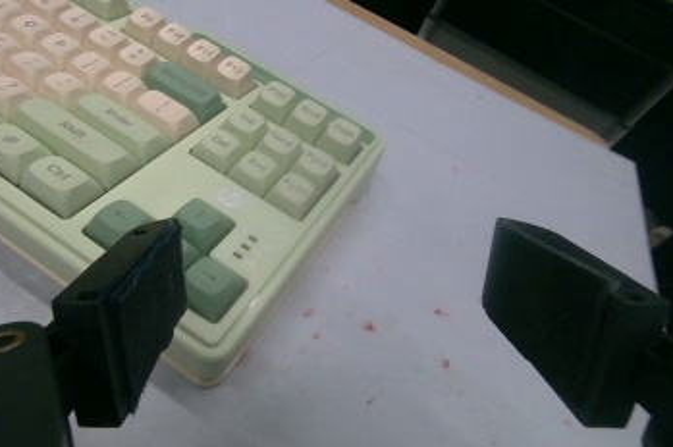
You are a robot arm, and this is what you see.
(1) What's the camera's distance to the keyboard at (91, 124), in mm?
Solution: 172 millimetres
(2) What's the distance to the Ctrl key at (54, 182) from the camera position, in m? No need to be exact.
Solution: 0.15 metres
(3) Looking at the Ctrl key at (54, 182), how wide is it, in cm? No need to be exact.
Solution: 2 centimetres
